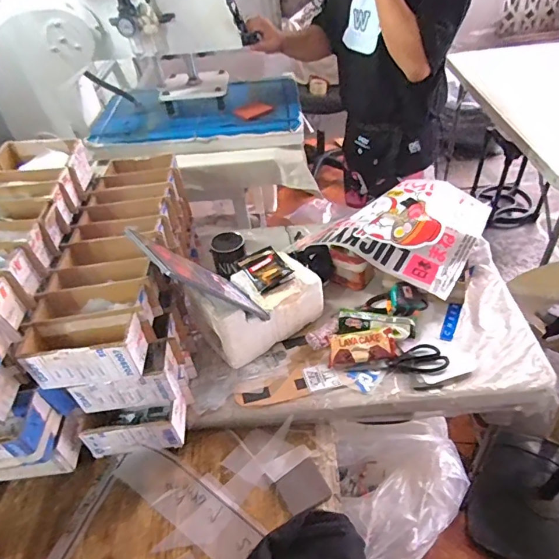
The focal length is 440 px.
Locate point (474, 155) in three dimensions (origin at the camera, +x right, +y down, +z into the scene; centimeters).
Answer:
(115.9, -72.1, 266.0)

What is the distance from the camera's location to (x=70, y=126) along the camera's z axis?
1349 millimetres

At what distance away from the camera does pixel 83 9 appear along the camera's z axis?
3.992 ft

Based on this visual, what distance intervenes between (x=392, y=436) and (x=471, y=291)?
1.342 ft

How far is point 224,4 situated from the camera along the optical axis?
1.224 metres

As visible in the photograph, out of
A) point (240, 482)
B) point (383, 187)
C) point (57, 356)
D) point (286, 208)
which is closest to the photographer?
point (57, 356)

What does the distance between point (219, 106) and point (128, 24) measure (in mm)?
292

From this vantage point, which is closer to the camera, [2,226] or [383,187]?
[2,226]

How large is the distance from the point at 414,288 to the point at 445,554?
0.837 meters

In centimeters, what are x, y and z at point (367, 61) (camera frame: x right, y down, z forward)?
(25.4, -61.3, 133.2)

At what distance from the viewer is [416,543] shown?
40.44 inches

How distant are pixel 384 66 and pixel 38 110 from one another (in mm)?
952

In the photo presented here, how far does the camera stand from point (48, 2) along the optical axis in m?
1.195

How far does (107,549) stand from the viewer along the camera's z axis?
26.30 inches

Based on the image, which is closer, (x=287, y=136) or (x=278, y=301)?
(x=278, y=301)

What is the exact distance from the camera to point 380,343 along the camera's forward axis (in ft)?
2.820

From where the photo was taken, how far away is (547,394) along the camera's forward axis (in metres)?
0.784

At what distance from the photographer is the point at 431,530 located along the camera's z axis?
1.047 m

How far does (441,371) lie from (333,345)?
0.698 ft

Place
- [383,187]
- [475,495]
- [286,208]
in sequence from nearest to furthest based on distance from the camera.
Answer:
[475,495], [383,187], [286,208]

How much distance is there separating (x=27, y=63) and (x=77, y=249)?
65.9cm

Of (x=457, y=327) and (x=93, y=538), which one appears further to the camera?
(x=457, y=327)

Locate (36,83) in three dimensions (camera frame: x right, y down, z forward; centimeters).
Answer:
(-62.7, -50.1, 126.0)
